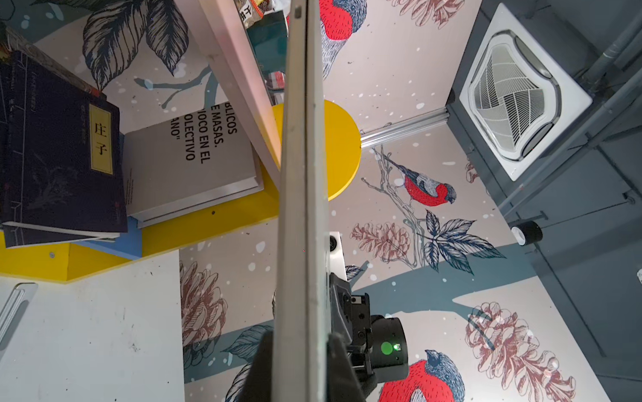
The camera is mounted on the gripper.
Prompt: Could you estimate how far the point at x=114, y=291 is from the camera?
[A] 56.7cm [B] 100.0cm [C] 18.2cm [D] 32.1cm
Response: A

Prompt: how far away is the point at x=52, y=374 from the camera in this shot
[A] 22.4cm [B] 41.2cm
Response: B

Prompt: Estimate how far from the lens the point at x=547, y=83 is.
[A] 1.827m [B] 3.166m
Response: A

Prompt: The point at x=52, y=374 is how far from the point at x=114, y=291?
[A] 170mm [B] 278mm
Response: A

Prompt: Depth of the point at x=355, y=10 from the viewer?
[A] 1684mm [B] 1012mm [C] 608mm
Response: C

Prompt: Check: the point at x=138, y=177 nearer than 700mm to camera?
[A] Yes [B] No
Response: A

